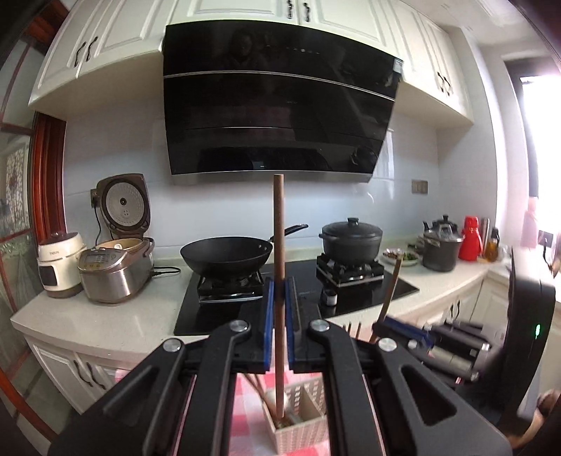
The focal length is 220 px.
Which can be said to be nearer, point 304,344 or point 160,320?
point 304,344

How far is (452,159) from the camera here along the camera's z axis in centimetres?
108.5

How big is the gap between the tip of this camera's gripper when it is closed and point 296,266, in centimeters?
82.3

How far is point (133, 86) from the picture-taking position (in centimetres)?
60.2

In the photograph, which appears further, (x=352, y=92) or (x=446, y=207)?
(x=446, y=207)

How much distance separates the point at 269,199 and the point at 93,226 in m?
0.928

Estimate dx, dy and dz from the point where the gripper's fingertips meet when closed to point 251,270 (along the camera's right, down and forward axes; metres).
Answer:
(-0.086, 0.087, 0.525)

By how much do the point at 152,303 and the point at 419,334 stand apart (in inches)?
28.56

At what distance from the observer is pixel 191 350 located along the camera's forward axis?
6.8 centimetres

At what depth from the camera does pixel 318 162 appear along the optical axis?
0.879 m

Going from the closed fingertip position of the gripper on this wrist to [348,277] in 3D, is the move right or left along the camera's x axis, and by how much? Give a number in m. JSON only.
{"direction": "right", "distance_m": 0.246}

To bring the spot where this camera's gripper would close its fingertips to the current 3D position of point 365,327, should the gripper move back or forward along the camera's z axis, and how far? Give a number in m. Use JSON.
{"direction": "forward", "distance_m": 0.372}

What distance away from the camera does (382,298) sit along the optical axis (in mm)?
633

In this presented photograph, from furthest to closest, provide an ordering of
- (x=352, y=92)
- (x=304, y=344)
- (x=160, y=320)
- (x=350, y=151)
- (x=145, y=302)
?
1. (x=350, y=151)
2. (x=352, y=92)
3. (x=145, y=302)
4. (x=160, y=320)
5. (x=304, y=344)

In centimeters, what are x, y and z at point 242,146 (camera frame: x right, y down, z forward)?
(-13.8, -31.7, 76.3)

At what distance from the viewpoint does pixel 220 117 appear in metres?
0.666

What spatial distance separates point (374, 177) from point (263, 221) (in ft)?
2.194

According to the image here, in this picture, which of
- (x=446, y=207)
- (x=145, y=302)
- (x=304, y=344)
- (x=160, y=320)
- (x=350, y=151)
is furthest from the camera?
(x=446, y=207)

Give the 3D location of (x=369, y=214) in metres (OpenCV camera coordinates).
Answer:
(0.510, -0.091, 1.150)

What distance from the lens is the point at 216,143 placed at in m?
0.730

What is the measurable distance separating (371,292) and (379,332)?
0.574m

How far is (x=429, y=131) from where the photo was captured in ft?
3.766

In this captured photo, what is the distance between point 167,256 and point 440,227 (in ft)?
4.284

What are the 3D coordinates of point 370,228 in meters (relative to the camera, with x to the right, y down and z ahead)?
(0.341, -0.010, 0.768)

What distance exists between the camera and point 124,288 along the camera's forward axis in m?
0.569

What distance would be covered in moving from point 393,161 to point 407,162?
4.98 inches
